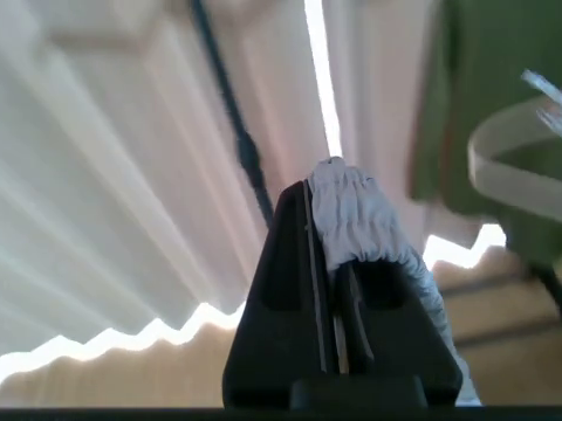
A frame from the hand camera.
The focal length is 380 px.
farther target (the spot at pixel [144, 303], the spot at pixel [393, 52]): The spot at pixel [144, 303].
farther target (the spot at pixel [458, 283], the spot at pixel [297, 22]): The spot at pixel [458, 283].
farther target (the spot at pixel [93, 46], the spot at pixel [98, 214]): The spot at pixel [98, 214].
distance from camera to the spot at pixel [87, 235]: 85.4 cm.
distance between the spot at pixel [393, 52] and the spot at pixel [458, 283]: 83.3 cm.
the spot at pixel [93, 46] / the spot at pixel [98, 214] distance: 38.4 cm.
